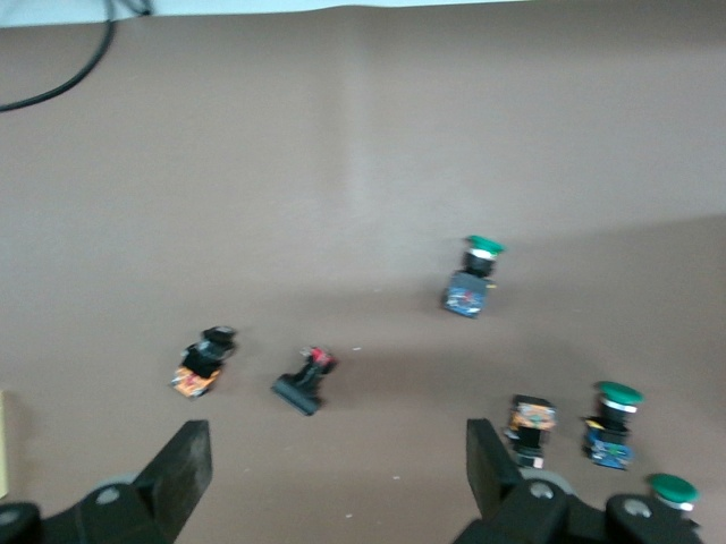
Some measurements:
what depth is the surface at (179, 294) at
Use a full sentence.
Looking through the camera, the surface at (179, 294) is about 476 mm away.
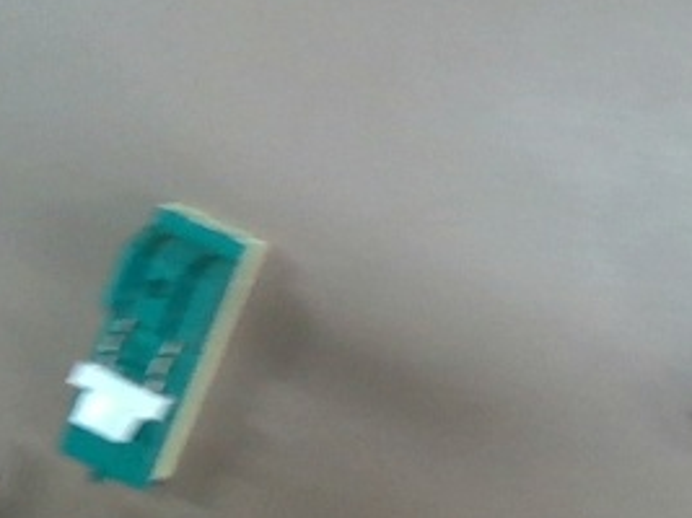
what depth is the surface at (574, 353) at
Use a full sentence.
Looking through the camera, the surface at (574, 353) is about 435 mm away.
